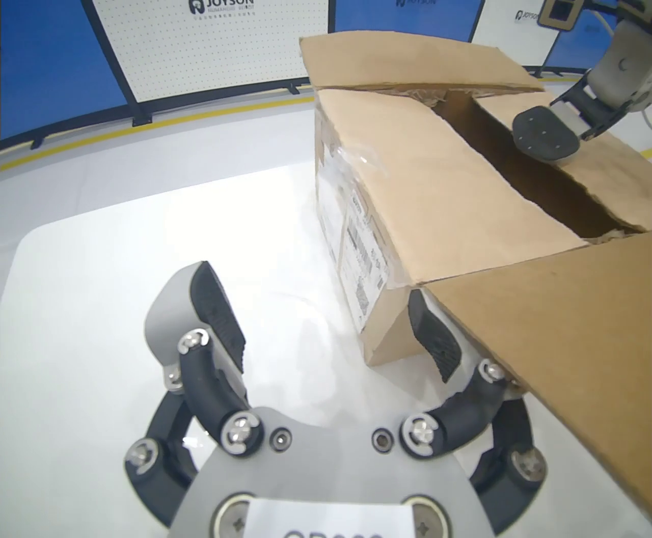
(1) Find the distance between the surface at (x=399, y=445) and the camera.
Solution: ~6.2 centimetres
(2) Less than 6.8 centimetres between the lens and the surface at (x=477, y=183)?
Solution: No
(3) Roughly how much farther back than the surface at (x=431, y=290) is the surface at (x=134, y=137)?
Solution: ~145.6 centimetres
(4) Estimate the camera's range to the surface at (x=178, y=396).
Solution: ~7.3 centimetres
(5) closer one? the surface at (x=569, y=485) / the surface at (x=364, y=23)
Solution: The surface at (x=569, y=485)
